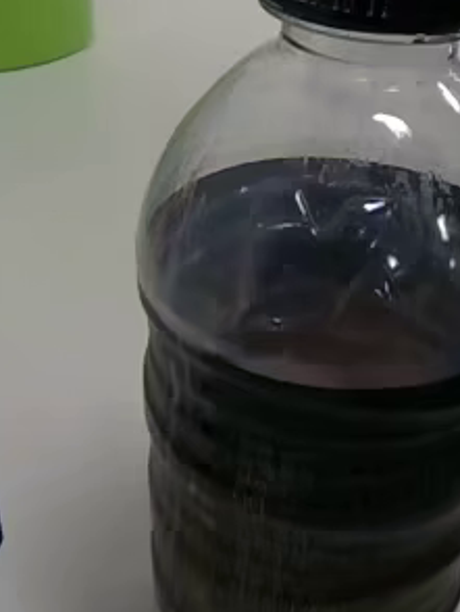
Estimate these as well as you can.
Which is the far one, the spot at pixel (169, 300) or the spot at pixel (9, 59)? the spot at pixel (9, 59)
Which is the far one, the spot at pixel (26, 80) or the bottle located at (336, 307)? the spot at pixel (26, 80)
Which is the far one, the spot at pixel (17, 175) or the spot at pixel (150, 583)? the spot at pixel (17, 175)
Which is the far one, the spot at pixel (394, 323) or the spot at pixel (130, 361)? the spot at pixel (130, 361)
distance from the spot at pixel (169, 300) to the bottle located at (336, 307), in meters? around 0.026 meters
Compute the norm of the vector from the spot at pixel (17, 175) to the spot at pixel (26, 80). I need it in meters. around 0.121 meters
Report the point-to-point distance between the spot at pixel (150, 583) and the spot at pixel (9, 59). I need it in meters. around 0.375 meters
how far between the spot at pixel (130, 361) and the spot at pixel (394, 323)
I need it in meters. around 0.193 meters
